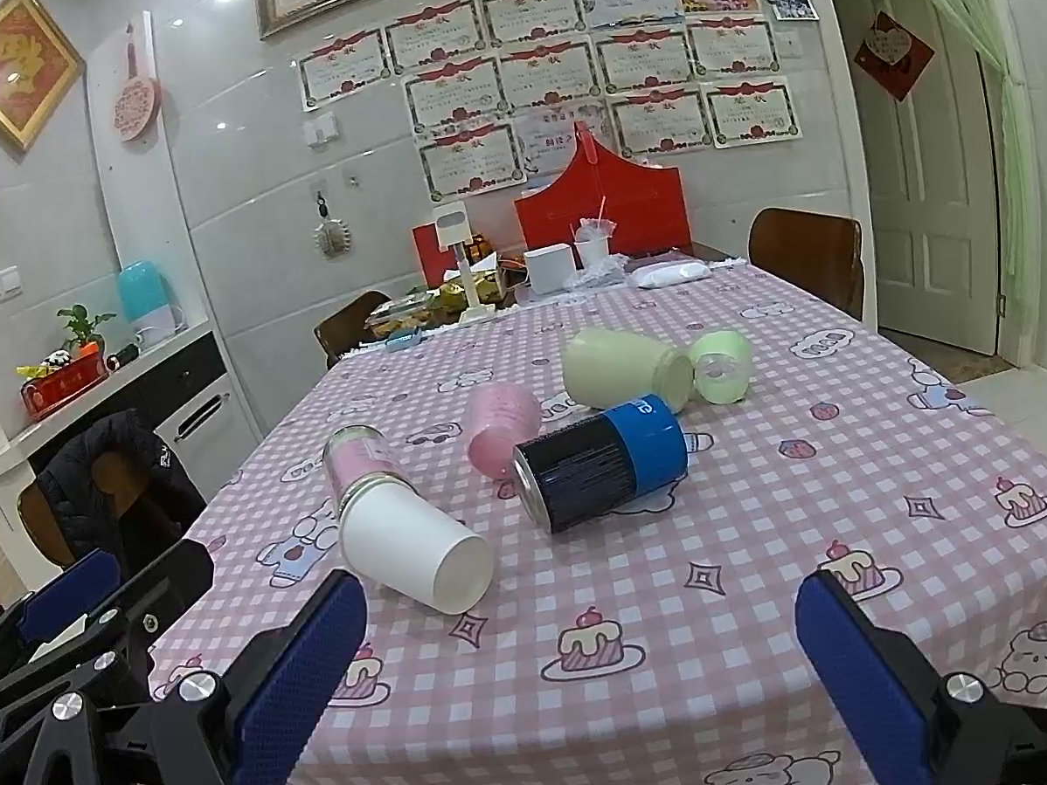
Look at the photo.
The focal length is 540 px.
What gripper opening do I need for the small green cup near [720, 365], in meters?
0.055 meters
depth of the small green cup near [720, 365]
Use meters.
0.478 meters
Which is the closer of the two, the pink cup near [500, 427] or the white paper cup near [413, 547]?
The white paper cup
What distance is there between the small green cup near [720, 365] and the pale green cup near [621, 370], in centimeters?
9.1 centimeters
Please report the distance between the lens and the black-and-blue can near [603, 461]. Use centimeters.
35.5 centimeters
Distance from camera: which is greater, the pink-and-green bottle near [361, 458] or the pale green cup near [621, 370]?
The pale green cup
